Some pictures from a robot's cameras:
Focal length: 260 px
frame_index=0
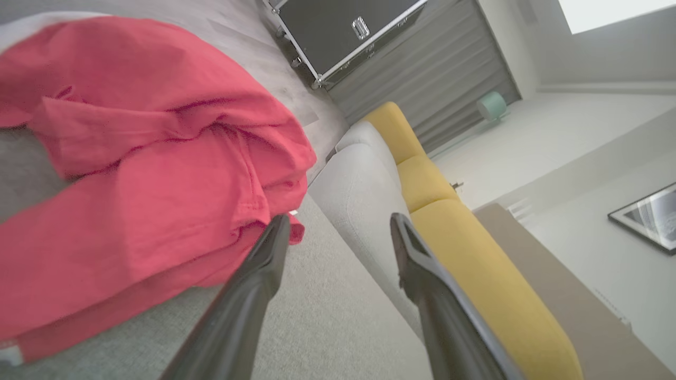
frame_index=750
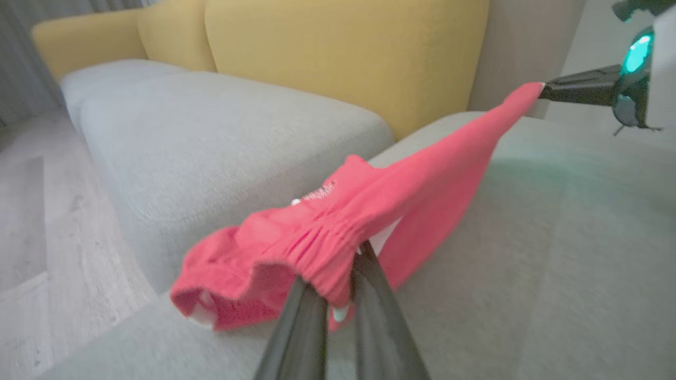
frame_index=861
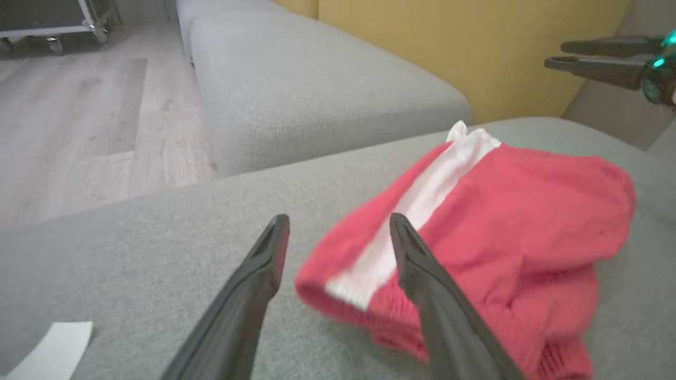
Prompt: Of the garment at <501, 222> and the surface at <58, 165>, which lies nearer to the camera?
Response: the garment at <501, 222>

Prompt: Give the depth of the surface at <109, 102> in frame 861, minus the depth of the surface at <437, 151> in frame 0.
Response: -2.26 metres

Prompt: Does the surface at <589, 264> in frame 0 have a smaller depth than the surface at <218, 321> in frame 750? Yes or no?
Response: no

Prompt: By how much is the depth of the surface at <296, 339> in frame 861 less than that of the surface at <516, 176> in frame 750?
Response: 0.17 metres

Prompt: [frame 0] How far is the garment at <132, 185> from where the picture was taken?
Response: 0.13 metres

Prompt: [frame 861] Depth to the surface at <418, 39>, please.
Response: 0.75 metres

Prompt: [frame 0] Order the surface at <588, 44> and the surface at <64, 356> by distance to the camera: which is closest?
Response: the surface at <64, 356>

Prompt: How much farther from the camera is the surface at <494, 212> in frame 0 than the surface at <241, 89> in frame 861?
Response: 1.28 metres

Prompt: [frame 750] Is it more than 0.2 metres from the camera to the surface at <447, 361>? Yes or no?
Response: no

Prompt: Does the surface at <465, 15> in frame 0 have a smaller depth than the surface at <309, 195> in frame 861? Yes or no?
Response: no

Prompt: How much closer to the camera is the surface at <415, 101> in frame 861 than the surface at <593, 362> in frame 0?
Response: 0.27 metres

